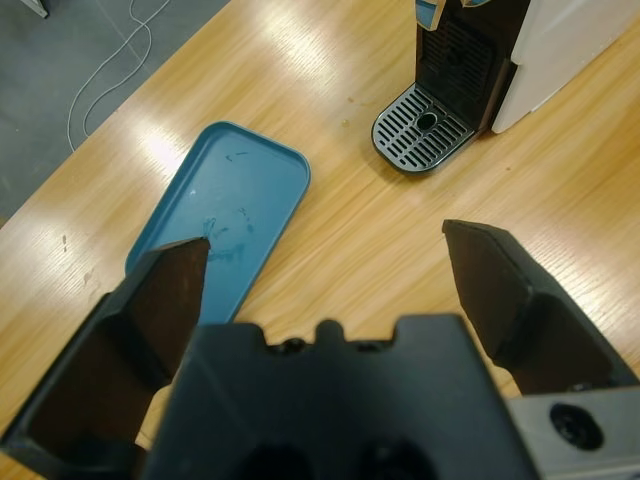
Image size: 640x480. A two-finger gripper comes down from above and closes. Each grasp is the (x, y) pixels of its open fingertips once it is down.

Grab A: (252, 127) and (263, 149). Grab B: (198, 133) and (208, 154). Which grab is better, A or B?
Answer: B

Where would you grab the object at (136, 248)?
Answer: [[187, 149], [199, 170]]

